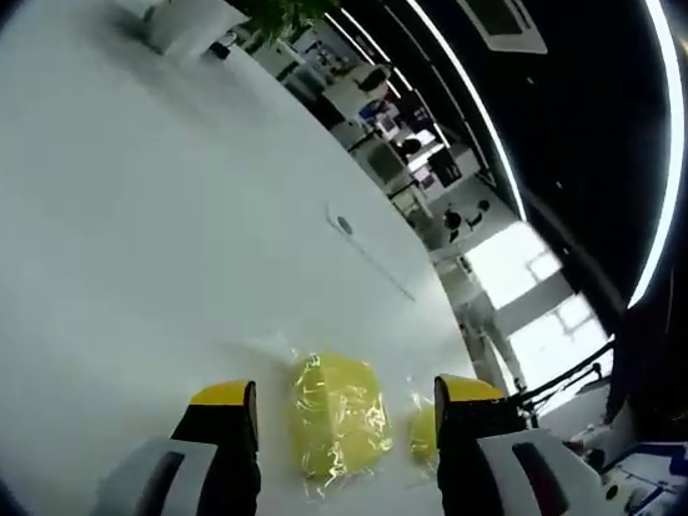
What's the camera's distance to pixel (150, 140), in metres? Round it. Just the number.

0.2

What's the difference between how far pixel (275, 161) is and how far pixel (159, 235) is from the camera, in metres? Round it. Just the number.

0.2

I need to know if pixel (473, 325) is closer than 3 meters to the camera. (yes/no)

no

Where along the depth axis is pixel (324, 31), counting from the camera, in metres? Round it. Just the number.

4.2

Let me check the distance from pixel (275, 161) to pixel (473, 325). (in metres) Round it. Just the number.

4.6

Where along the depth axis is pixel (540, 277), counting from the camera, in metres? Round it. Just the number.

4.2

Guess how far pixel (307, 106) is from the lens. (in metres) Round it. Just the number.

2.5

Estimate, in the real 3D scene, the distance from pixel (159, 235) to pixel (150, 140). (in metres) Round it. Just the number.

0.1

